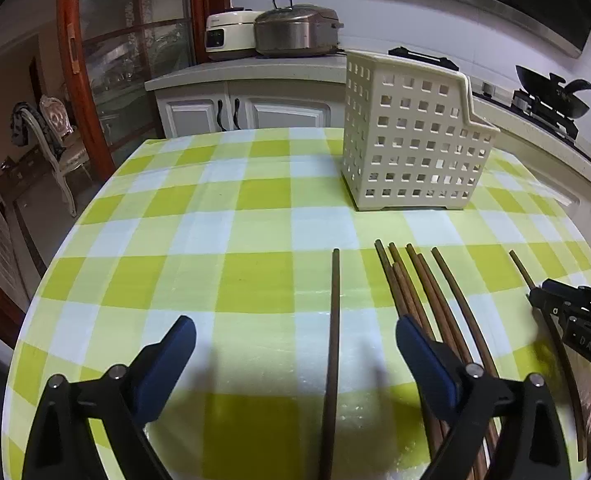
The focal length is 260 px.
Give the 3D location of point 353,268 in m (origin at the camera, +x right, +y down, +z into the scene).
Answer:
(0.046, 0.023, 0.200)

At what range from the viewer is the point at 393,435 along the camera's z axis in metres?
0.109

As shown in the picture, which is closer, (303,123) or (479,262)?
(479,262)

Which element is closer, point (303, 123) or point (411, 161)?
point (411, 161)

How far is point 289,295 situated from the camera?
0.183m

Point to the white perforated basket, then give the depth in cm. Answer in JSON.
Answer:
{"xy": [413, 142], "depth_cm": 19.4}

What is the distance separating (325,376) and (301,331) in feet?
0.115

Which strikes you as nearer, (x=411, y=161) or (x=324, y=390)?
(x=324, y=390)

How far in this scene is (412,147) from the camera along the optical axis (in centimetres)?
19.8

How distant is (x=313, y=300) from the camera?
0.180m

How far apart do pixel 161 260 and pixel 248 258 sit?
0.083 meters

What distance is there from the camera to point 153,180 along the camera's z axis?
1.022 feet

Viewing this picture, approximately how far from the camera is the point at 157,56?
0.848 meters

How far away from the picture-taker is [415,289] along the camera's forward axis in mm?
183

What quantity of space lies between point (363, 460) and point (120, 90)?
4.177 ft

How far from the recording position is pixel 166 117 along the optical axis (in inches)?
32.89

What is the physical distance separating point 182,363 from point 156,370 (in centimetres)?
2.3

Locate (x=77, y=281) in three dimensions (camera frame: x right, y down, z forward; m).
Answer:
(-0.225, 0.040, 0.189)
